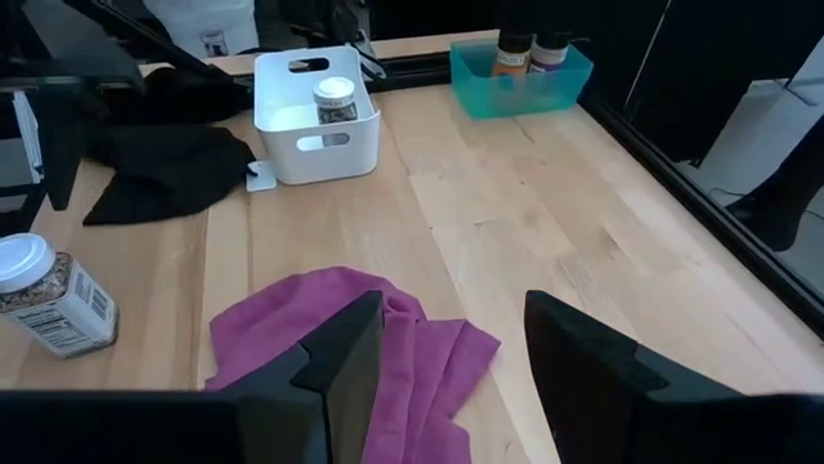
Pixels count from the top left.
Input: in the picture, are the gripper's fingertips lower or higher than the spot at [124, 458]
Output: The gripper's fingertips are higher in the picture.
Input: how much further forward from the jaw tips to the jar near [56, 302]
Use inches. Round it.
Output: Around 7 inches forward.
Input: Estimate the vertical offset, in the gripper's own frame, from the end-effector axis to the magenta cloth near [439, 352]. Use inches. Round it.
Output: It's 6 inches down in the gripper's frame.
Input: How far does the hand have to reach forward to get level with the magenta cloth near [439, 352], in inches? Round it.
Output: 7 inches or so.
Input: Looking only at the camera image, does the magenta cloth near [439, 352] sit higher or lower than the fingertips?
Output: In the camera image, the magenta cloth near [439, 352] appears lower than the fingertips.
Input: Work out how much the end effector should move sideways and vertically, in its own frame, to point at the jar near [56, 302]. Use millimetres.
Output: Shift 274 millimetres to the left and 96 millimetres down.
